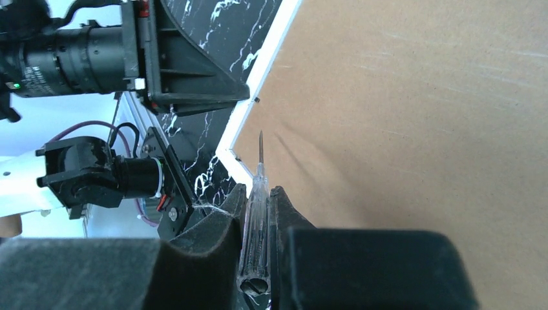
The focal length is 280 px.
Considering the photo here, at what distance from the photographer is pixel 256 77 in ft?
0.855

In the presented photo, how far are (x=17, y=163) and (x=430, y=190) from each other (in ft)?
1.396

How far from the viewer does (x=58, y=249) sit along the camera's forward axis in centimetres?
3.3

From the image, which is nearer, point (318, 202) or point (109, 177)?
point (318, 202)

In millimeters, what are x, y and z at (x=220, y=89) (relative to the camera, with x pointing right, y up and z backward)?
(-50, 63, -258)

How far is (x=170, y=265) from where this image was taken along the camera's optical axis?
0.043 metres

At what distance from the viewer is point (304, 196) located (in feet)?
0.723

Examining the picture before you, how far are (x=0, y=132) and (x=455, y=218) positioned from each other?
78.2cm

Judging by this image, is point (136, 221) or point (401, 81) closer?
point (401, 81)

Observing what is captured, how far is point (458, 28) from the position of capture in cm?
14.8

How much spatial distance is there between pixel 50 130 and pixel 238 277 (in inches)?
27.97

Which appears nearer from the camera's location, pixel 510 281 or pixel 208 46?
pixel 510 281

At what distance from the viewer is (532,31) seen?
127 mm

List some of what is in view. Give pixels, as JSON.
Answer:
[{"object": "clear-handled screwdriver", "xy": [255, 226]}]

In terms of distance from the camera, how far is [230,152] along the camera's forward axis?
0.936ft

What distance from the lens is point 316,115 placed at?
214mm

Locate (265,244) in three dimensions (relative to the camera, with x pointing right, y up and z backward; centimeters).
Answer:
(-0.3, -3.4, -11.0)

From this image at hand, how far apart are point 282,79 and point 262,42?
7.7 cm
